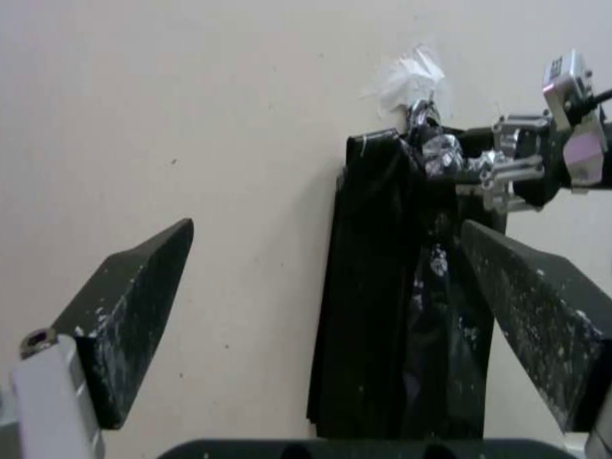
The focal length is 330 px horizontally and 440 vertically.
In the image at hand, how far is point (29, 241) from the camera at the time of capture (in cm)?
40.7

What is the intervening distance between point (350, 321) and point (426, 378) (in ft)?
0.389

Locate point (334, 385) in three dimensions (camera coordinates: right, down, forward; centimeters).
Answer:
(4.1, 17.0, 47.4)

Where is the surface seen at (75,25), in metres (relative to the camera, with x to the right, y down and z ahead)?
(-0.285, -0.190, 0.394)

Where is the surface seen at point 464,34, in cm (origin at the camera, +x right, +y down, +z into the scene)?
(24.2, -22.5, 50.2)

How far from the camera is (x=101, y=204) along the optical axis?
0.422 metres

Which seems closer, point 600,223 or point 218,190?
point 218,190

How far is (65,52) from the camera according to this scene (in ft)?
1.296

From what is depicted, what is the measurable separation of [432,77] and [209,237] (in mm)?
374

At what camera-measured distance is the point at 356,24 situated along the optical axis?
0.466 meters

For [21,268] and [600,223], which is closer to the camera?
[21,268]

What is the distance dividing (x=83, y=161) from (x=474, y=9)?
583mm

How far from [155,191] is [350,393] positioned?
1.145ft

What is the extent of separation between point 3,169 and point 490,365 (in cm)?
76.8

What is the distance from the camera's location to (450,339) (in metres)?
0.455

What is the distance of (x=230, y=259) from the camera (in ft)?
1.535

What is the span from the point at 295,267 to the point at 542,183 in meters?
0.309

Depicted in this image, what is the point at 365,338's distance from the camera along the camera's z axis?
468mm

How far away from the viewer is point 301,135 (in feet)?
1.536

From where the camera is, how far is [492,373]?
586 millimetres
